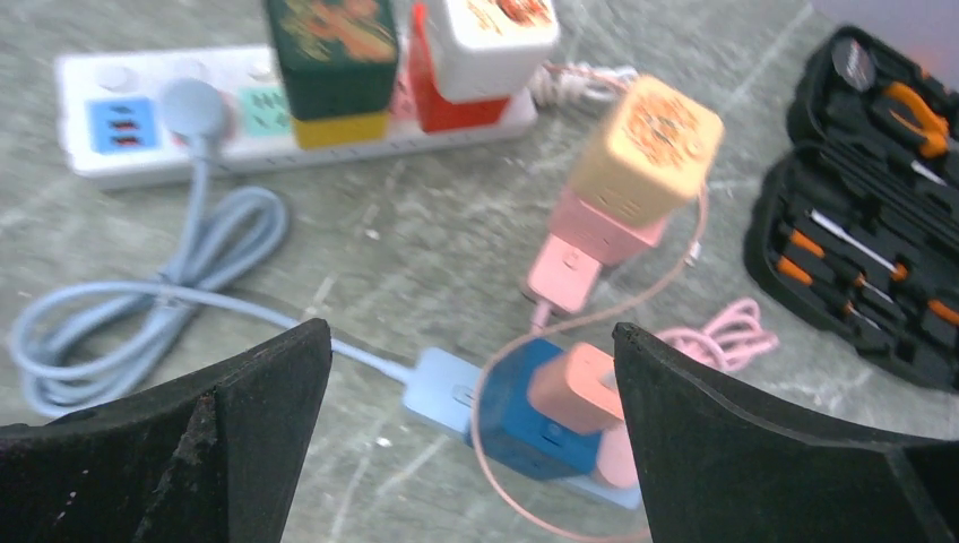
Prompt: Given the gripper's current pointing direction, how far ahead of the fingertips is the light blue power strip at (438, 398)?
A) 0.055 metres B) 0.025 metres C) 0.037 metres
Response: A) 0.055 metres

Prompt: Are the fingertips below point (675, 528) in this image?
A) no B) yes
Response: A) no

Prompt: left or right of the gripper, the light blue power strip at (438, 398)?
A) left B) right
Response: A) left

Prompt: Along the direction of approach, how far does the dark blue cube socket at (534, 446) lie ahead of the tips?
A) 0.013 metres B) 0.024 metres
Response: A) 0.013 metres

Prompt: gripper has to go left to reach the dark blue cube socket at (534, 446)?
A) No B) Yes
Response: A) No

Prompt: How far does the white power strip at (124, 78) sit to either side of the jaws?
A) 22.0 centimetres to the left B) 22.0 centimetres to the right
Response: A) 22.0 centimetres to the left

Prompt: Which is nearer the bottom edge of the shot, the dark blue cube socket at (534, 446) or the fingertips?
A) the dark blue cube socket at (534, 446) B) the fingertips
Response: A) the dark blue cube socket at (534, 446)

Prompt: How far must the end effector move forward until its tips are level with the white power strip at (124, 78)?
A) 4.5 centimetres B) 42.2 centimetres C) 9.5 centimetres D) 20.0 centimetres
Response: D) 20.0 centimetres

